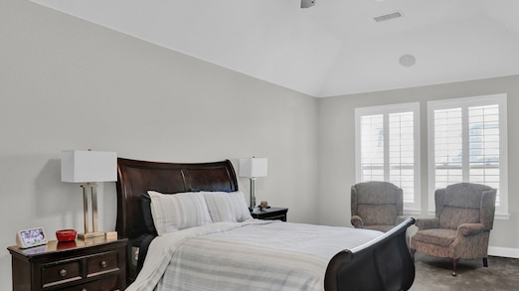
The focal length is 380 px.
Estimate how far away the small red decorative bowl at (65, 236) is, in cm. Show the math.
Endpoints: (55, 235), (77, 234)
Actual span ~ 17.4 cm
Span in the image = sqrt((77 - 55)**2 + (235 - 234)**2) = 22 px
Distance = focal length * actual span / span in the image = 380 * 17.4 / 22 = 300.5 cm
